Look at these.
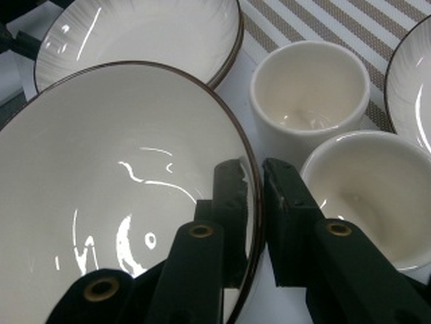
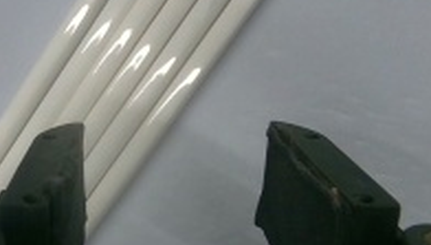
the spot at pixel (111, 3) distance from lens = 5.5 inches
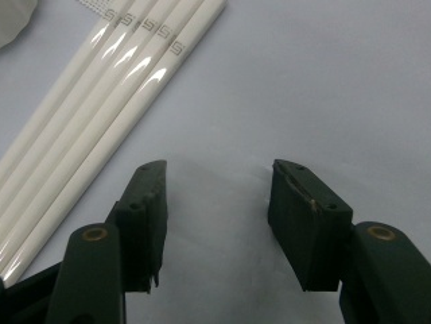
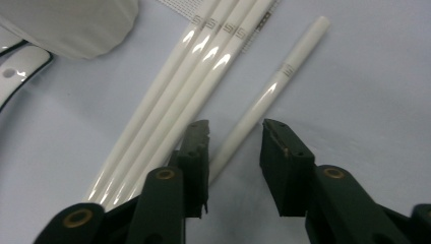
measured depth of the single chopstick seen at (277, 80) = 4.5 inches
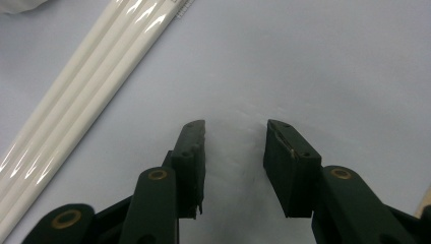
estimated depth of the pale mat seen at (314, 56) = 4.6 inches
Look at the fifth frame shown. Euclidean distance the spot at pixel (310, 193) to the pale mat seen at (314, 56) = 3.0 inches
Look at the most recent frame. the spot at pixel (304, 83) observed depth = 4.5 inches
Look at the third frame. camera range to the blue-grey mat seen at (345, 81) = 4.8 inches
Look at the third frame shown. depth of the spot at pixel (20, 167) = 4.2 inches
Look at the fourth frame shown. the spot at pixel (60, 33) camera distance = 3.6 inches
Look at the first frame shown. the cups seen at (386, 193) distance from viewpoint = 5.9 inches
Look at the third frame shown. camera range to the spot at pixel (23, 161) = 4.2 inches
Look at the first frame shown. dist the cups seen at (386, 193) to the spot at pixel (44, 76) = 10.7 inches
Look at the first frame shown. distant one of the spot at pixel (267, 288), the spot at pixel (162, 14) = the spot at pixel (162, 14)
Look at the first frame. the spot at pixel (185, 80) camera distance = 3.9 inches
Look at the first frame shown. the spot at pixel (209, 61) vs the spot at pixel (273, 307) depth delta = 2.9 inches
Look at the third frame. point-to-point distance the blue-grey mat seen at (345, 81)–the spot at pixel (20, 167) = 5.2 inches
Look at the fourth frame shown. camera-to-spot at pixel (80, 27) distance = 3.7 inches
